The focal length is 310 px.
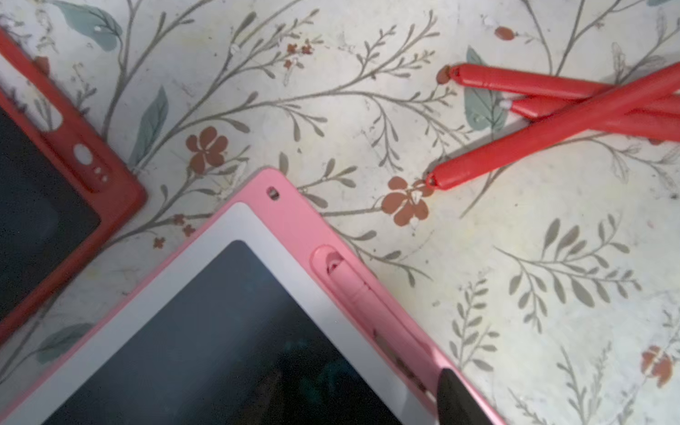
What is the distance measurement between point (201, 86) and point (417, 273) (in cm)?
10.2

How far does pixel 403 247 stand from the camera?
4.30 inches

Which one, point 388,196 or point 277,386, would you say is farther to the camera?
point 388,196

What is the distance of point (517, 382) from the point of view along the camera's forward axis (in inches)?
4.05

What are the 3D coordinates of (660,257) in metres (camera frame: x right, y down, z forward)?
(0.119, 0.016, 0.108)

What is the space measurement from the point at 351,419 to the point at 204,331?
0.176 feet

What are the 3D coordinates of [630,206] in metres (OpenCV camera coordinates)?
(0.110, -0.002, 0.110)

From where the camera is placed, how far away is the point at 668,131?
0.363ft

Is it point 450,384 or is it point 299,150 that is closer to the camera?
point 450,384

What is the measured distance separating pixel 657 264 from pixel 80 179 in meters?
0.209

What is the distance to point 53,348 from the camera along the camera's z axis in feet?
0.349

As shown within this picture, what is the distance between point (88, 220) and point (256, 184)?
56mm

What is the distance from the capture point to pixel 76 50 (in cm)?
12.0

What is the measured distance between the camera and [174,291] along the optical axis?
10.4 centimetres

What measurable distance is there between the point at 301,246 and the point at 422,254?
0.140 ft

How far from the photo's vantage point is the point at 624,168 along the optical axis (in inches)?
4.42

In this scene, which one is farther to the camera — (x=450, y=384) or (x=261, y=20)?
(x=261, y=20)

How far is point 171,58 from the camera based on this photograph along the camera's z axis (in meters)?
0.119

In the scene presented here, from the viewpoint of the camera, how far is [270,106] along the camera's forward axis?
11.6 cm

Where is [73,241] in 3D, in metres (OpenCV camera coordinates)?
(-0.088, 0.009, 0.107)

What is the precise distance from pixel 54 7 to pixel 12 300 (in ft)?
0.330
